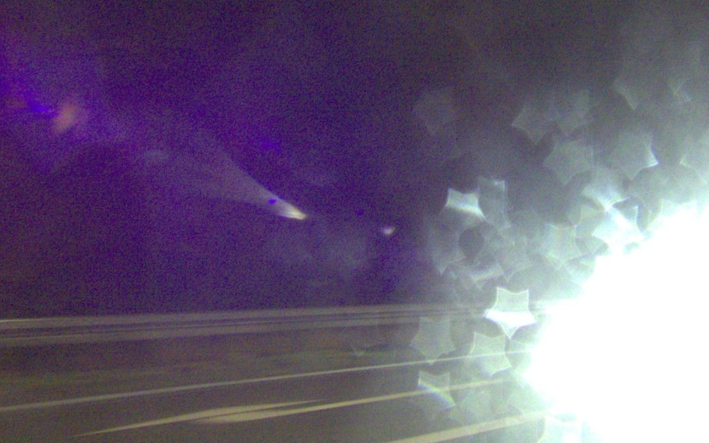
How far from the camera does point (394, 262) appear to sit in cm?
1654

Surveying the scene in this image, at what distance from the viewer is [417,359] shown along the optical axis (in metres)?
9.68

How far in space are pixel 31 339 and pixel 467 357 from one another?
6.04 m

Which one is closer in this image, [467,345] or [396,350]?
[396,350]

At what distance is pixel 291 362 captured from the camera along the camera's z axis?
8.87m

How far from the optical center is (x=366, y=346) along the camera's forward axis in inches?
422

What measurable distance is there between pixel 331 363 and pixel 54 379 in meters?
3.32

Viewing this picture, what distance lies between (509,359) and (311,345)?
3219mm

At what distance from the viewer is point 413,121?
58.3ft

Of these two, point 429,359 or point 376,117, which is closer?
point 429,359

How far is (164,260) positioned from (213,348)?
5.23 metres

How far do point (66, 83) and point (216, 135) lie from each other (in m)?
7.30

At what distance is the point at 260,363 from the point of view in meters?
8.67

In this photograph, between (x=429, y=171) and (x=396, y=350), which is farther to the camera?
(x=429, y=171)

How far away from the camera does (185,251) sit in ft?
43.1

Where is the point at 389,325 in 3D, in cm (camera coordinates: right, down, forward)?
(65, 181, 1164)

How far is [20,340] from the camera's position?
7.37 meters

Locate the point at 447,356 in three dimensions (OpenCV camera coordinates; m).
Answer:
(1.44, 2.01, 9.92)

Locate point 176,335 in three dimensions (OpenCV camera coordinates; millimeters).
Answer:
(-2166, 1357, 8302)

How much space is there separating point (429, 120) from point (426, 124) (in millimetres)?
153

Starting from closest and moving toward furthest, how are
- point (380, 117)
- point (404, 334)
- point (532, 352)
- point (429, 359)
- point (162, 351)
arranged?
point (162, 351) < point (429, 359) < point (532, 352) < point (404, 334) < point (380, 117)

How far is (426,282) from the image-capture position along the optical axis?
1789 cm

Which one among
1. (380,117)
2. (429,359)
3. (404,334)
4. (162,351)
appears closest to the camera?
(162,351)
